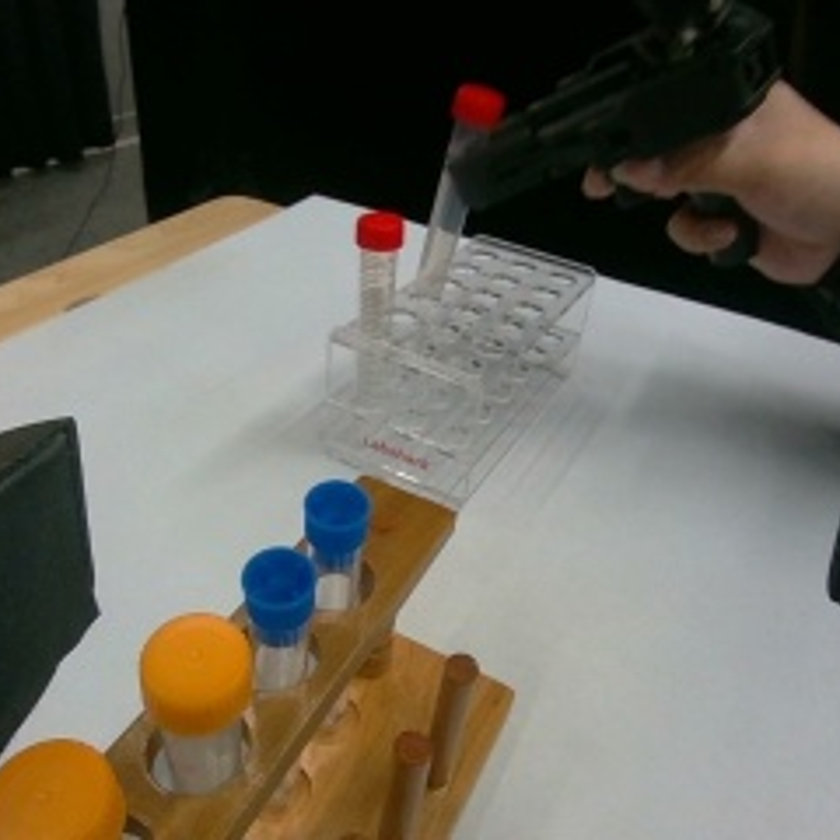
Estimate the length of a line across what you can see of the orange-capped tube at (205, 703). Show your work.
Physical size ≈ 1.9 cm
Endpoints: (145, 703), (250, 703)
Size in pixels = 250 - 145 = 105 px
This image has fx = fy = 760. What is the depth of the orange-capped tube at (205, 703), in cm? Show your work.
Depth = focal length × physical size / size in pixels = 760 × 1.9 / 105 = 13.8 cm
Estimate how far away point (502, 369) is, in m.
0.35
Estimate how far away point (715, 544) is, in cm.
36.3
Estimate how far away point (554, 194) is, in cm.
101.2
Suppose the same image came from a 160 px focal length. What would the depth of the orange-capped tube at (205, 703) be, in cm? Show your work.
Depth = focal length × physical size / size in pixels = 160 × 1.9 / 105 = 2.9 cm
